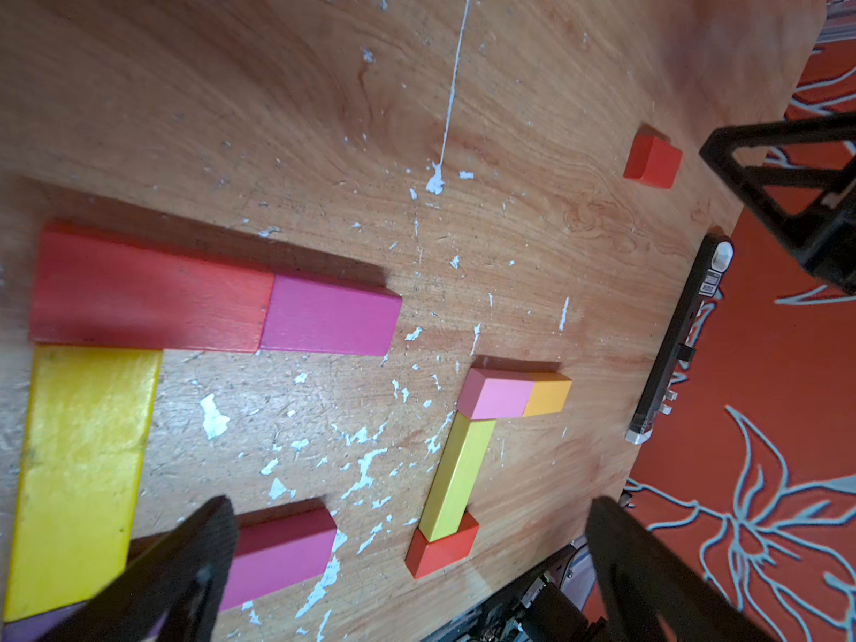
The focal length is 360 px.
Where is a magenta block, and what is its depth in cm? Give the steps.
Pixel: (326, 315)
Opposite edges: (329, 352), (333, 280)
Span in pixels = √((333 - 329)² + (352 - 280)²) = 72 px
Real span ≈ 2.9 cm
Distance from the camera = focal length × real span / span in pixels = 360 × 2.9 / 72 = 14.5 cm
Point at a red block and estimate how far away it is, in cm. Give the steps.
Pixel: (120, 290)
Opposite edges: (145, 348), (158, 246)
Span in pixels = √((158 - 145)² + (348 - 246)²) = 103 px
Real span ≈ 3.0 cm
Distance from the camera = focal length × real span / span in pixels = 360 × 3.0 / 103 = 10.5 cm
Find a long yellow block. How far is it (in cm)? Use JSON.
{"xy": [94, 386], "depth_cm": 10.8}
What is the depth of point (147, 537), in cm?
14.5
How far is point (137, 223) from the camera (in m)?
0.11
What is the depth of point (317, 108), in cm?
13.4
